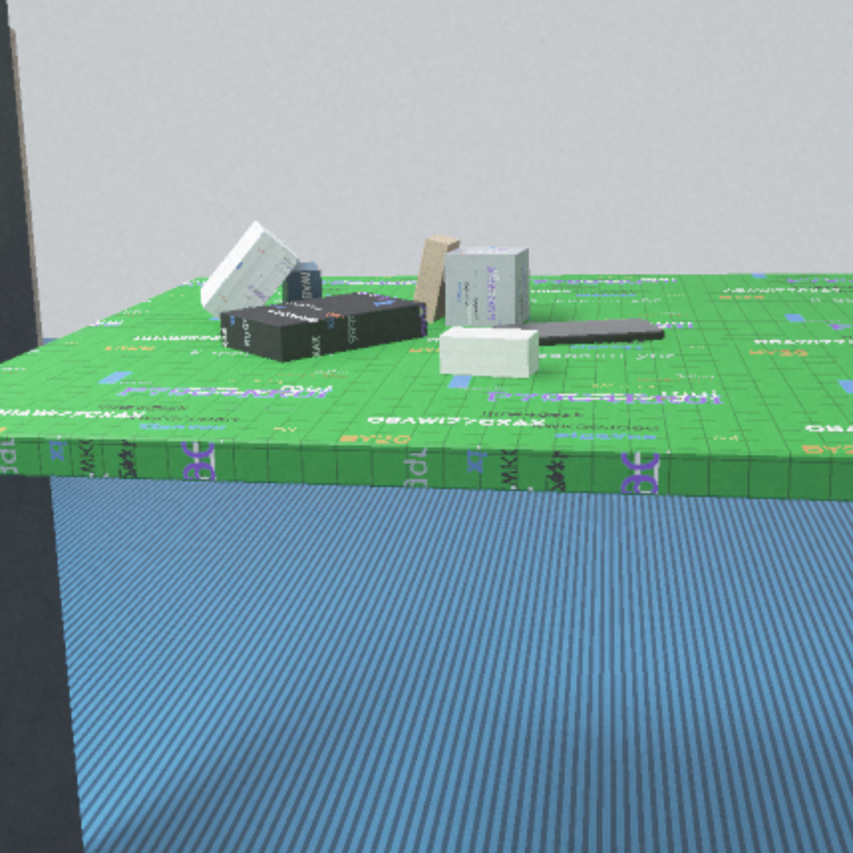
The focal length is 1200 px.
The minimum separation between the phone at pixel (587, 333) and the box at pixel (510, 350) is 3.1 inches.
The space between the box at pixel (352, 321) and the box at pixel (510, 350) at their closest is 4.3 inches.
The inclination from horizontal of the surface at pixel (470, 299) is 90°.
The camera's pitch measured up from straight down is 75°.
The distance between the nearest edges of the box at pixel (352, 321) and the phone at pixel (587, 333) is 2.3 inches.
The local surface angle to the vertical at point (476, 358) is 0°.
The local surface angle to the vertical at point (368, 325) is 0°.
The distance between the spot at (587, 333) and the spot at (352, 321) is 8.2 inches.
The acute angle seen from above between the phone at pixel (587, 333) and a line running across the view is 8°.
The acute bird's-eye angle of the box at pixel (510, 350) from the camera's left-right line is 18°.
